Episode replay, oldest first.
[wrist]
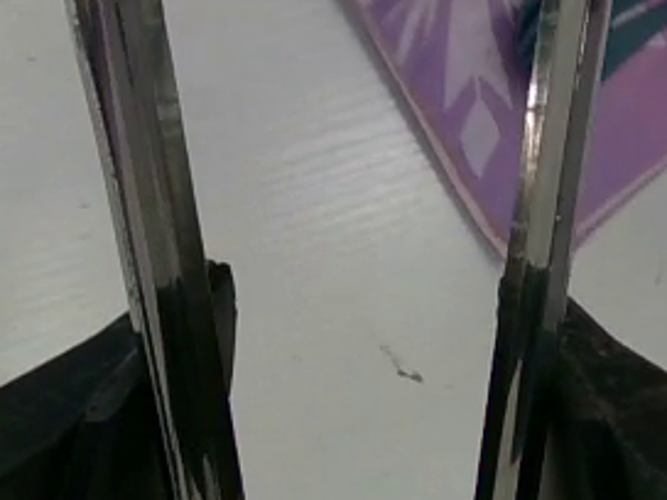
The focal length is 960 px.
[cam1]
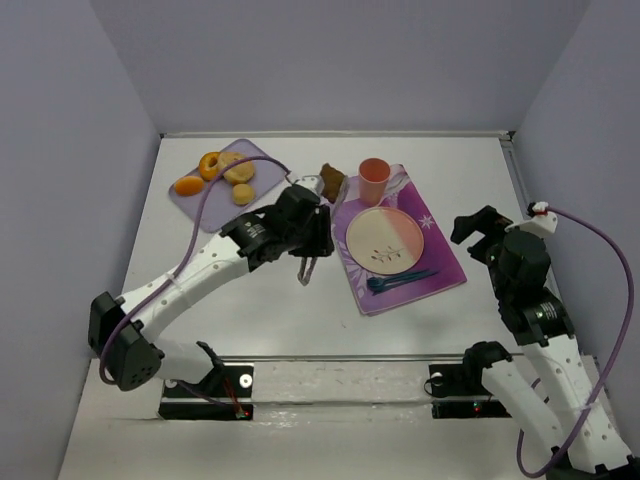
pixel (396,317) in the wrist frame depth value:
353 mm
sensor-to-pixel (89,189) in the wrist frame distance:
309 mm
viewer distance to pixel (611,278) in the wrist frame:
376 mm
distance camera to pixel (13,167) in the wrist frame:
301 mm
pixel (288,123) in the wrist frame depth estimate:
322 mm
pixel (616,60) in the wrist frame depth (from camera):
347 mm
